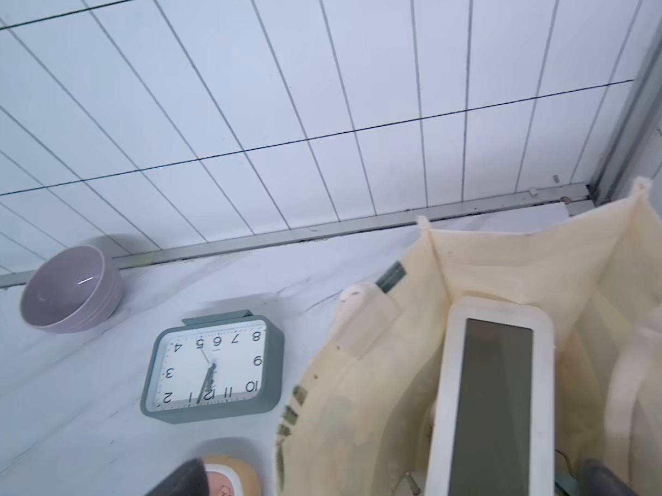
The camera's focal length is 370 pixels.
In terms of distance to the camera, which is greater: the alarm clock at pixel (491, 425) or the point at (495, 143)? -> It would be the point at (495, 143).
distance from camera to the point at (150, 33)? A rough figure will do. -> The depth is 0.37 metres.
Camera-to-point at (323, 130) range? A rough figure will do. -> It's roughly 0.44 metres from the lens.
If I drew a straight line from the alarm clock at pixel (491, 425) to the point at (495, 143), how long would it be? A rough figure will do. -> I'd say 0.34 metres.
